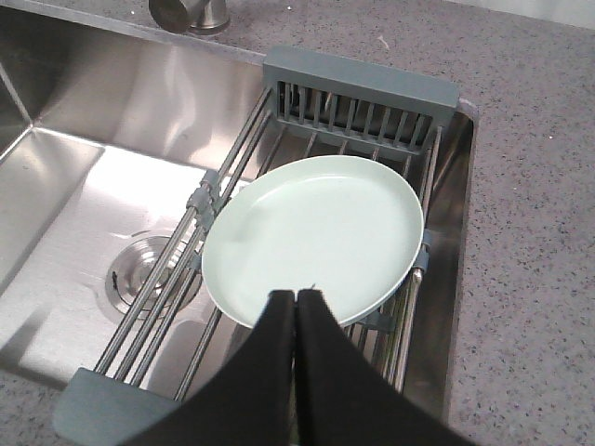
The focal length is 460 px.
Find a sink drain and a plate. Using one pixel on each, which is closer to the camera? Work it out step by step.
Sink drain: pixel (128, 271), depth ≈ 54.3 cm
Plate: pixel (331, 223), depth ≈ 39.6 cm
Depths: 39.6 < 54.3
Answer: plate
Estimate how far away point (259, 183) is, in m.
0.427
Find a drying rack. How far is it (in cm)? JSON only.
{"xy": [344, 106], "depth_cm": 47.1}
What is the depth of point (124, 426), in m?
0.221
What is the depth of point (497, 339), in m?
0.298
